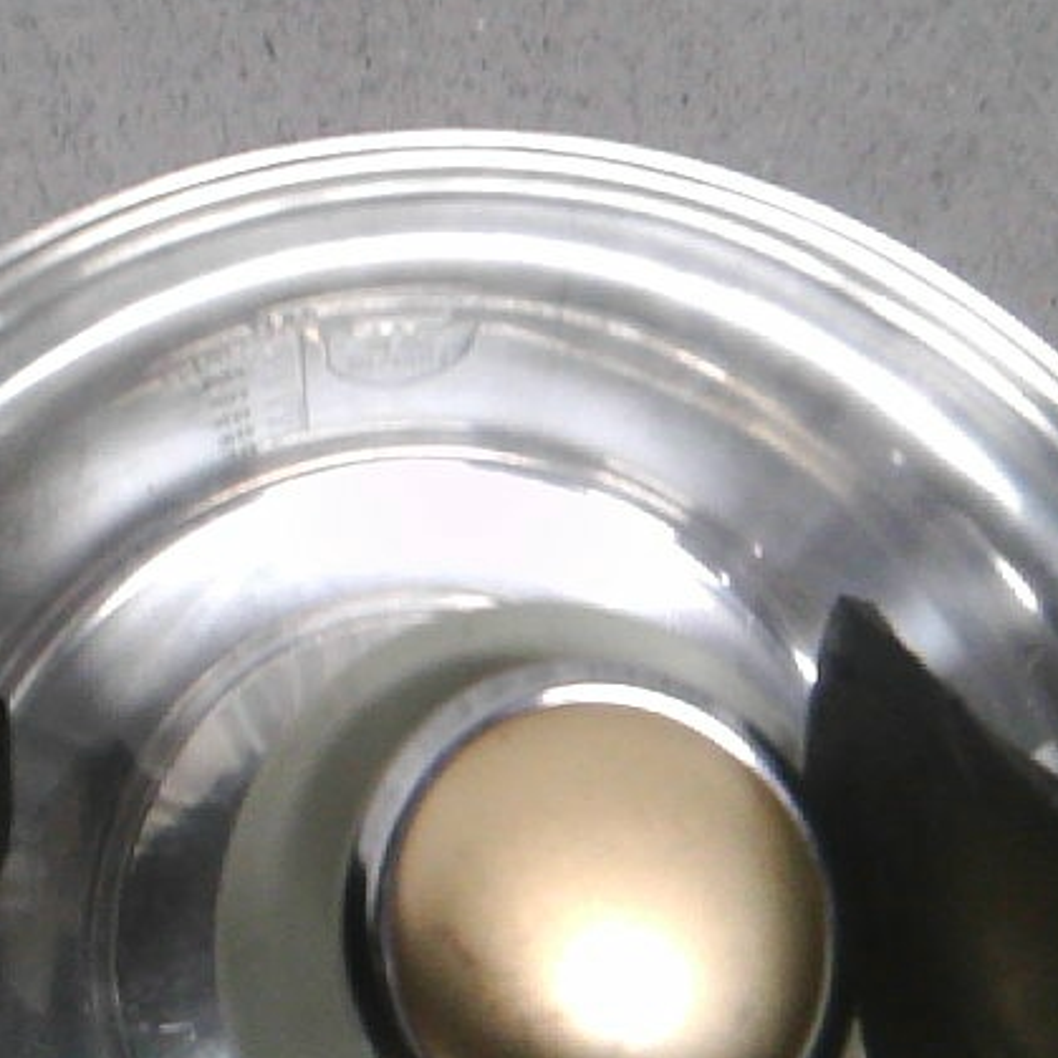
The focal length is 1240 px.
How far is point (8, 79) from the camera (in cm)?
36.3
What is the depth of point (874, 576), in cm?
20.9
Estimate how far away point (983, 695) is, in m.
0.202
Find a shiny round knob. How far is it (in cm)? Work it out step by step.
Location: (607, 897)
Edges: (382, 912), (826, 912)
Apparent size = 826 - 382 = 444 px
Real size ≈ 3.3 cm
Depth = focal length × real size / apparent size = 1240 × 3.3 / 444 = 9.2 cm
